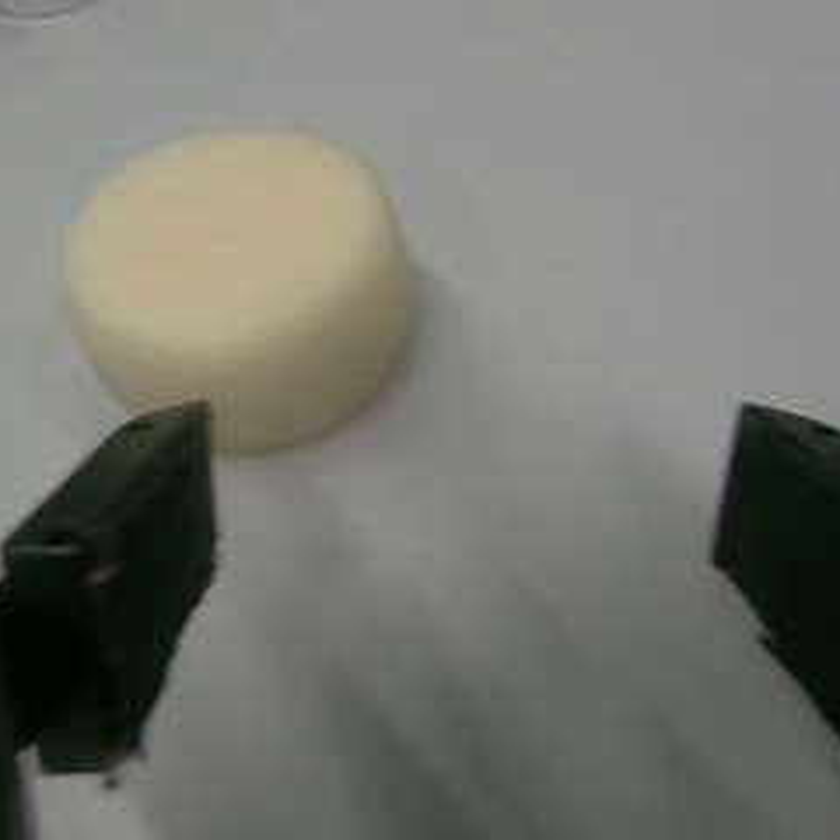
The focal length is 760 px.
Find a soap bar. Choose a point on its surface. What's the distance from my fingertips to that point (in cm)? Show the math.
Where the fingertips would meet: at (450, 463), depth ≈ 11.2 cm
Soap bar: at (239, 271), depth ≈ 13.6 cm
Ahead = object depth - fingertip depth = 13.6 - 11.2 = 2.4 cm
Right of the fingertips ≈ -3.6 cm
Down from the fingertips ≈ -3.3 cm
Straight-line distance = √(ahead² + right² + down²) = √(2.4² + (-3.6)² + (-3.3)²) = 5.4 cm
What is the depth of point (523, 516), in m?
0.14
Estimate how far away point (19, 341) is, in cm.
17.6
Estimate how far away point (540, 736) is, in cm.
12.2
